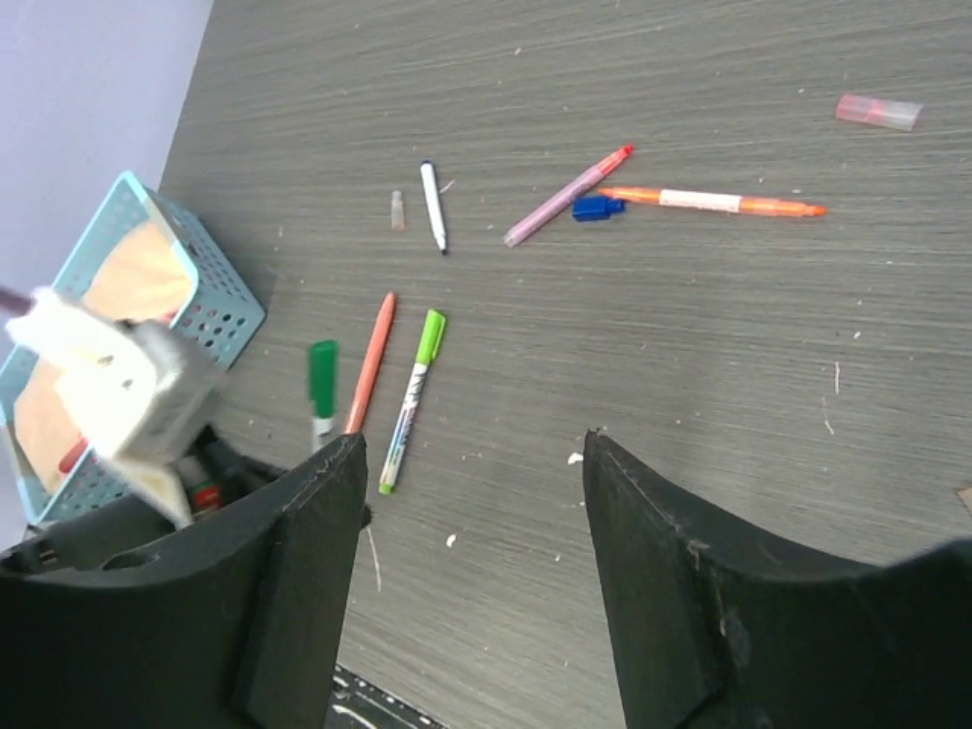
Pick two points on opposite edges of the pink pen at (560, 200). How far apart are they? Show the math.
True span ≈ 10.5 cm
Endpoints: (506, 243), (630, 146)
Apparent span = sqrt((630 - 506)^2 + (243 - 146)^2) = 157 px
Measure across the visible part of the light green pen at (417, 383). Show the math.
True span ≈ 14.0 cm
Endpoints: (386, 494), (438, 312)
Apparent span = sqrt((438 - 386)^2 + (494 - 312)^2) = 189 px
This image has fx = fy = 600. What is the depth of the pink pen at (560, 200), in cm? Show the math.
Depth = focal length * true span / apparent span = 600 * 10.5 / 157 = 40.1 cm
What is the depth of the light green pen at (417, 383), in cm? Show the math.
Depth = focal length * true span / apparent span = 600 * 14.0 / 189 = 44.4 cm
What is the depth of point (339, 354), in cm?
50.0
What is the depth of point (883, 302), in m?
0.309
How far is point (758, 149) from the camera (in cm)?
35.7
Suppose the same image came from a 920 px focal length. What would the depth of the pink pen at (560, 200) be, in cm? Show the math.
Depth = focal length * true span / apparent span = 920 * 10.5 / 157 = 61.5 cm
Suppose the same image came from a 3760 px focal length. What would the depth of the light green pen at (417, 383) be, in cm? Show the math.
Depth = focal length * true span / apparent span = 3760 * 14.0 / 189 = 278.5 cm
